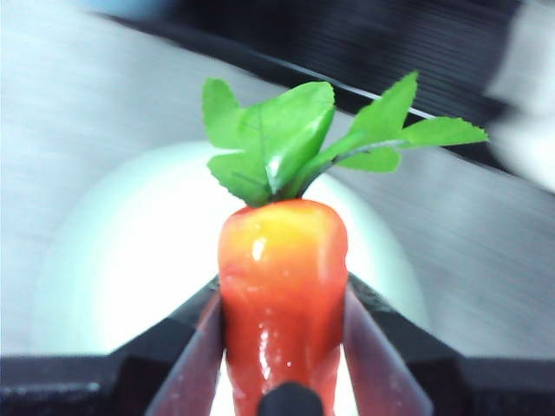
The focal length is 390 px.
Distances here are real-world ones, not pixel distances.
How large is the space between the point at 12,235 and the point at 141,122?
0.122 m

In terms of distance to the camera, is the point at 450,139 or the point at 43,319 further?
the point at 43,319

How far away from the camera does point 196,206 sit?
264 millimetres

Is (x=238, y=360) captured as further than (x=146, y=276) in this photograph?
No

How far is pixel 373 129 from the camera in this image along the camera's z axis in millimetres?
123

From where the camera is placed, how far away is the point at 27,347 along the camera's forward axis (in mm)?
255

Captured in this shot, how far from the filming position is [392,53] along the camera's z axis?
0.846ft

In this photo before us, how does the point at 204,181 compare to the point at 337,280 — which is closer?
the point at 337,280

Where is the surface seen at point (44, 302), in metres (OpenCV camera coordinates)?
(-0.160, 0.064, 0.262)

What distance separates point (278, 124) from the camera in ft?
0.403

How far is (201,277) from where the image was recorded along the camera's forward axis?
249mm

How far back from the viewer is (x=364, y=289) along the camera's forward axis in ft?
0.402

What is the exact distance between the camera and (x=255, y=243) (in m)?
0.111

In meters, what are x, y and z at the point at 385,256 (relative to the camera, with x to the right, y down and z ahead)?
(0.060, 0.030, 0.234)

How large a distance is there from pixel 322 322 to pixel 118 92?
0.868ft

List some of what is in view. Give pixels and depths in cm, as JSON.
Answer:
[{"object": "carrot", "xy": [282, 287], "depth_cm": 10.8}, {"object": "plate", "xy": [130, 260], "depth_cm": 26.1}]

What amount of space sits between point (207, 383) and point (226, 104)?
86mm

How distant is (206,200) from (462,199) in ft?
0.532
